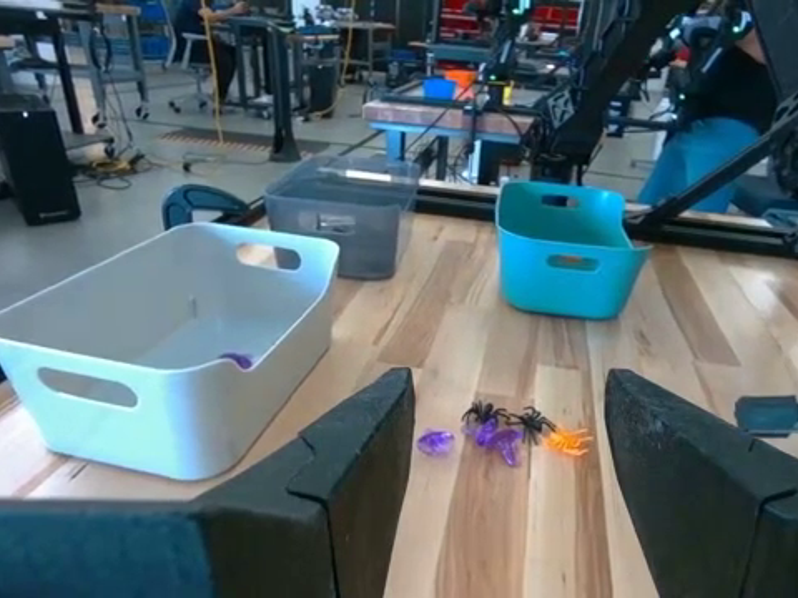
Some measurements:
Prompt: Would taping a card over the right half of the image leave the black spider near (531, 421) mostly uncovered? Answer in JSON.
Response: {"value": "no"}

Prompt: If the gripper is at the image centre, which way, right or left, must it move in the image to get away from the black spider? Answer in JSON.
Response: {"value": "left"}

Prompt: Taking max over x of the image's centre point and the teal bin near (571, 259), which would be picked, the object or the centre? Answer in JSON.
Response: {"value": "the object"}

